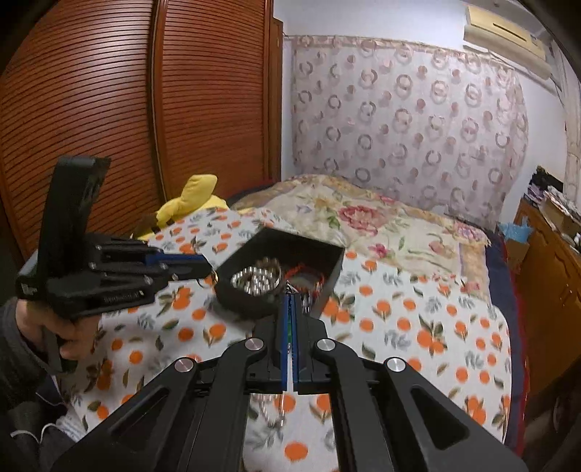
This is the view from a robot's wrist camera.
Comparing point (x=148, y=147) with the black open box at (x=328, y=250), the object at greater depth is point (x=148, y=147).
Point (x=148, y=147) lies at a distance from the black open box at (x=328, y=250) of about 85.4 cm.
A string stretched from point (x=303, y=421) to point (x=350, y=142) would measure 213.5 cm.
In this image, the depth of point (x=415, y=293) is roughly 29.7 cm.
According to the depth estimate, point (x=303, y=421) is 16.3 cm from the camera.
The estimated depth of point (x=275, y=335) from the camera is 8.7 cm.
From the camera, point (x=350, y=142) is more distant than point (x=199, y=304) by 160.4 cm.
